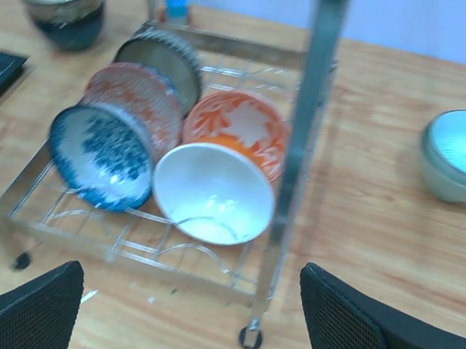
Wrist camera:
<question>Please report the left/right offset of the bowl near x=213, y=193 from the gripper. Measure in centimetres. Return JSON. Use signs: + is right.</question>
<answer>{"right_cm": 1.3}</answer>
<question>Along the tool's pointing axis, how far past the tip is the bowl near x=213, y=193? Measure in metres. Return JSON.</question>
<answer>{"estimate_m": 0.193}</answer>
